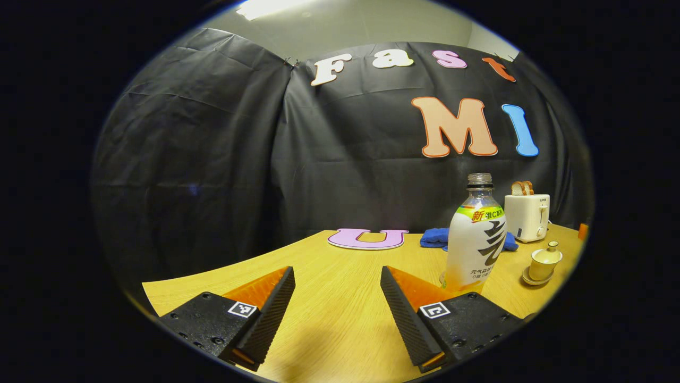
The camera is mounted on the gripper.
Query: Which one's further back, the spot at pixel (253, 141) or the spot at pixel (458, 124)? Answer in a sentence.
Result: The farther one is the spot at pixel (253, 141).
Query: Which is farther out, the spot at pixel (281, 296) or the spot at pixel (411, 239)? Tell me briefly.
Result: Farther: the spot at pixel (411, 239)
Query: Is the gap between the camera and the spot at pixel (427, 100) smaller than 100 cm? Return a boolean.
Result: true
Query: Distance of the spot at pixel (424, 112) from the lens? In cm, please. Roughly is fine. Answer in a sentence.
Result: The spot at pixel (424, 112) sits about 62 cm away.
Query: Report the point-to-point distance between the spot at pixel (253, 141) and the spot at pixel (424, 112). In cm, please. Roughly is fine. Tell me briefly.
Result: Estimated: 84 cm.
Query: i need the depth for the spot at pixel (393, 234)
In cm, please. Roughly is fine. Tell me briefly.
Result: Estimated at 69 cm.
